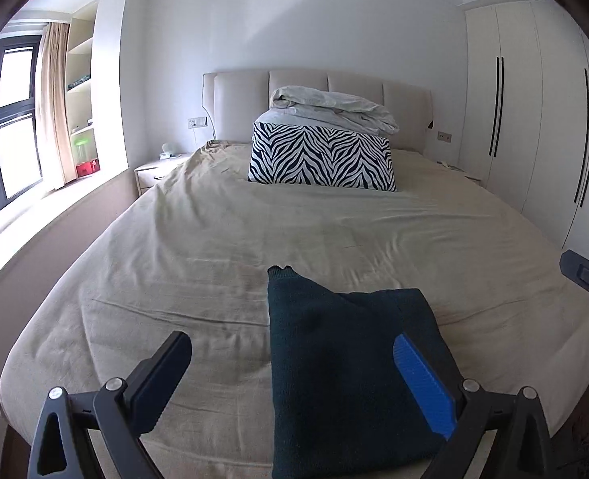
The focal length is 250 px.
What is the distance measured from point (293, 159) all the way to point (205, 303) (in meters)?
0.719

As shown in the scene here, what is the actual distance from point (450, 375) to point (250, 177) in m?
0.992

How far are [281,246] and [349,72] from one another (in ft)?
6.072

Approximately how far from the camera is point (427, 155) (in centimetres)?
204.5

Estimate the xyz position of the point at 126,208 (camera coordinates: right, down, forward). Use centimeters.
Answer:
(-128.5, -26.2, 156.5)

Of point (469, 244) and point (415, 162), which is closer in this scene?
point (469, 244)

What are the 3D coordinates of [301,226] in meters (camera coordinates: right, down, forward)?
(0.016, -0.032, 0.609)

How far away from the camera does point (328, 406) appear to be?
0.649 feet

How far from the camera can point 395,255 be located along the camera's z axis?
516 mm

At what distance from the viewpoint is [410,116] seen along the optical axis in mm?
1752

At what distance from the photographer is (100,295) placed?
35.1 centimetres

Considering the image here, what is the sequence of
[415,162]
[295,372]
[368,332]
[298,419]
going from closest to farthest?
1. [298,419]
2. [295,372]
3. [368,332]
4. [415,162]

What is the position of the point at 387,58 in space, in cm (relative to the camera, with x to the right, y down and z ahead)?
(79.3, -157.3, 158.0)

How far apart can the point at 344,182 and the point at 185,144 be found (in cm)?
161.9

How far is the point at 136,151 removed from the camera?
1668mm

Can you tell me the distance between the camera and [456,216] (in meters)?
0.720

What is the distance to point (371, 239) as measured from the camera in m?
0.572

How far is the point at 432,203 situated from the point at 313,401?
0.855m

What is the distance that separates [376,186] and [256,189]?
1.550 feet

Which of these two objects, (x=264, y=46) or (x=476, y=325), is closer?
(x=476, y=325)

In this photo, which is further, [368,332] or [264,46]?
[264,46]

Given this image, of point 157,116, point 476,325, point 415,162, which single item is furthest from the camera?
point 157,116

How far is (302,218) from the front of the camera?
2.134ft
